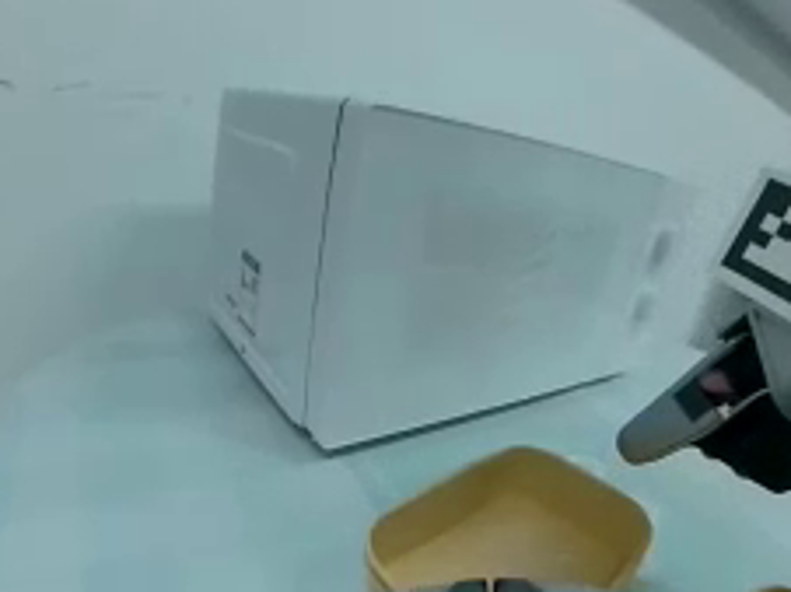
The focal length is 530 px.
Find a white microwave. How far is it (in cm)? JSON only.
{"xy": [407, 271], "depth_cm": 36.0}
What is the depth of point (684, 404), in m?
0.276
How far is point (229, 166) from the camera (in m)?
0.462
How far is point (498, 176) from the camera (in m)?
0.377
